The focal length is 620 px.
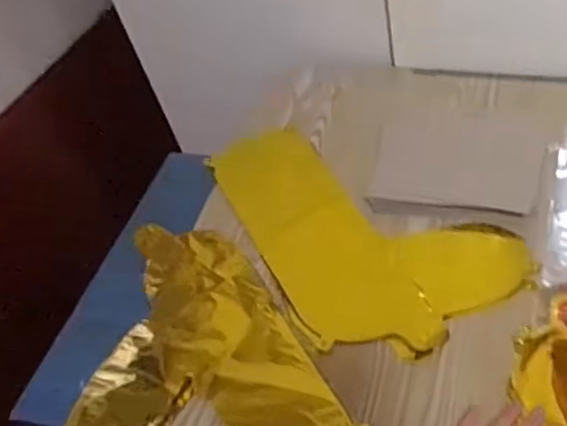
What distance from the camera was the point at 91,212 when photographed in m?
1.175

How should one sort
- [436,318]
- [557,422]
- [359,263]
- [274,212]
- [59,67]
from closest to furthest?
[557,422] < [436,318] < [359,263] < [274,212] < [59,67]

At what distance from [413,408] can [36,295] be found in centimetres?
76.9

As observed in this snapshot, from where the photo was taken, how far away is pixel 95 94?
3.774 ft

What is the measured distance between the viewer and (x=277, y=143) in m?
0.841

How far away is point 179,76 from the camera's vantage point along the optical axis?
1.178m

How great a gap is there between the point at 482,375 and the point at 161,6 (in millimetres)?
859

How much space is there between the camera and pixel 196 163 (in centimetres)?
84.4

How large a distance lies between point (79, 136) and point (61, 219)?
144 mm

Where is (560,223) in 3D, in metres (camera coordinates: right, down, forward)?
(0.307, 0.011, 0.648)

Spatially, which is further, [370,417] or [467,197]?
[467,197]

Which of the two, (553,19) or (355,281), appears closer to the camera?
(355,281)

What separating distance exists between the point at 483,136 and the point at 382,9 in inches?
9.85

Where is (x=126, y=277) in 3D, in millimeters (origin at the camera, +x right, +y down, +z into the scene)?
(-185, 82, 804)

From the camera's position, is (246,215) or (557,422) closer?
(557,422)

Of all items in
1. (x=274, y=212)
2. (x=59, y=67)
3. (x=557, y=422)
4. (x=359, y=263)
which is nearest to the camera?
(x=557, y=422)

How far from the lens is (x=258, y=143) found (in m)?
0.847

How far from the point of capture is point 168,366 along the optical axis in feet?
2.074

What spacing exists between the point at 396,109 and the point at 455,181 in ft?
0.553

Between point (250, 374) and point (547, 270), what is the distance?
320 millimetres

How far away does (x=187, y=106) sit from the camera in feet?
3.913

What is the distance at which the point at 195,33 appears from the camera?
1157 millimetres

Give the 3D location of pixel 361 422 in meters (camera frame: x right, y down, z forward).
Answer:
(0.071, 0.193, 0.554)
